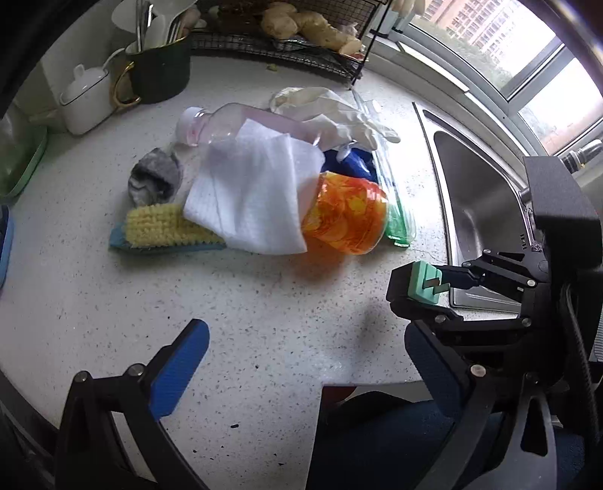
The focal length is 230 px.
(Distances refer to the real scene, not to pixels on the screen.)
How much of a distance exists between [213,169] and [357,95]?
0.830ft

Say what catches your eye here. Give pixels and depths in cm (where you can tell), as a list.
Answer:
- white speckled countertop (263, 320): 19.4 cm
- steel sink (479, 203): 52.8 cm
- daylit window (528, 63)

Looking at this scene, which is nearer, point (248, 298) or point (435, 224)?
point (248, 298)

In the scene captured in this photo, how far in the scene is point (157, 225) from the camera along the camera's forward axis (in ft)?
0.54

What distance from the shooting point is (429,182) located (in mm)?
315

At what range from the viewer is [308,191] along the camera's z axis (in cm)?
18.3

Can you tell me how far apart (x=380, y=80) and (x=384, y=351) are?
0.53 m

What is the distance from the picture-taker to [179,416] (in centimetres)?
14.4

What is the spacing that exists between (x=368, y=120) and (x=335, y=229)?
0.478ft

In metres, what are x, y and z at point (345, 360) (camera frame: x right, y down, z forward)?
(0.038, 0.102, 0.201)

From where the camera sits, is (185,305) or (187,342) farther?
(185,305)

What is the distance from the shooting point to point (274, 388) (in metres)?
0.18

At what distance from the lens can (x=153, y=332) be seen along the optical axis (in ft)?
0.54

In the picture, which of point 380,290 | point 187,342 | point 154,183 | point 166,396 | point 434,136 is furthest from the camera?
point 434,136

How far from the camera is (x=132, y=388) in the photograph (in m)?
0.05

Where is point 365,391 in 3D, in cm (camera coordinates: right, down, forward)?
(6.1, 13.9, 19.6)

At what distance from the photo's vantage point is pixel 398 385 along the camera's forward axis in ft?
0.68

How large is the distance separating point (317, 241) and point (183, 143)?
7.05 inches
